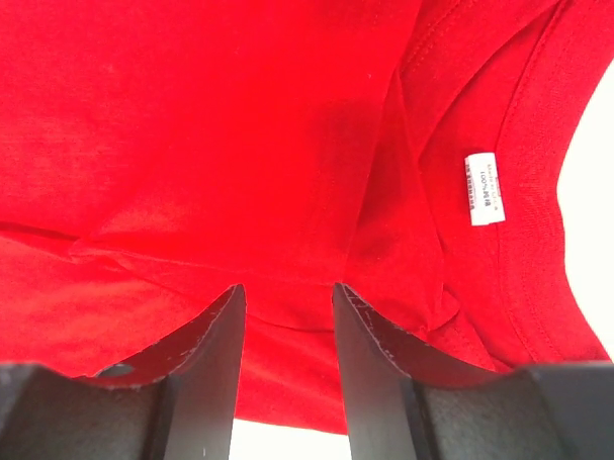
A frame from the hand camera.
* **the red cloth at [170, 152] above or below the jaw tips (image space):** above
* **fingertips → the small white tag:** 0.080m
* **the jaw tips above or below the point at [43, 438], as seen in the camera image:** above
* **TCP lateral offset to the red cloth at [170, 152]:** left by 0.056m
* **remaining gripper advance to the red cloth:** 0.071m
